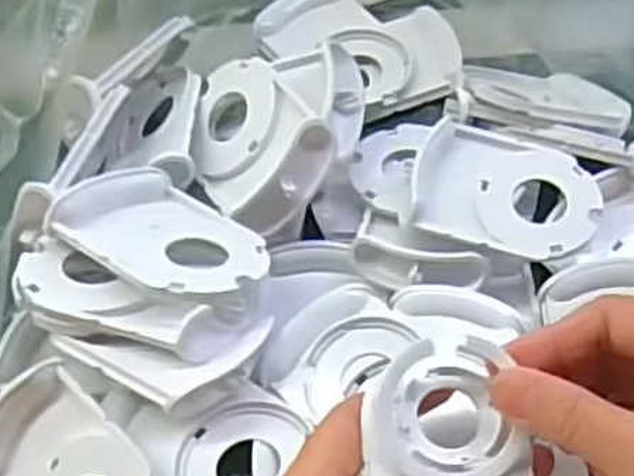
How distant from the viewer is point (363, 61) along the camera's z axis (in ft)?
1.563

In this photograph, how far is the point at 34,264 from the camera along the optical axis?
14.23 inches

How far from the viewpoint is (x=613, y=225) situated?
39.2cm

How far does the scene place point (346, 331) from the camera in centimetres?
35.8

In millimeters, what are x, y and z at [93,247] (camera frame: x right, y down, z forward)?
(-81, 5, 351)

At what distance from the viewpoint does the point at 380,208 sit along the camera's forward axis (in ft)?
1.299

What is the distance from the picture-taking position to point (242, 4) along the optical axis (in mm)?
510

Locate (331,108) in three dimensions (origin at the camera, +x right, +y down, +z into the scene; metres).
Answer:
(0.007, -0.054, 0.393)

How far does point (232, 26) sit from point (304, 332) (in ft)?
0.697

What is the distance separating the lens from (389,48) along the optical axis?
18.62 inches

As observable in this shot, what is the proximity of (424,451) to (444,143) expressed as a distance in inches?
6.04

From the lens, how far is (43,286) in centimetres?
35.2

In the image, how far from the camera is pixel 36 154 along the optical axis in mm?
407

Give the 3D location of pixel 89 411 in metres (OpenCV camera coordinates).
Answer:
(-0.080, 0.063, 0.331)
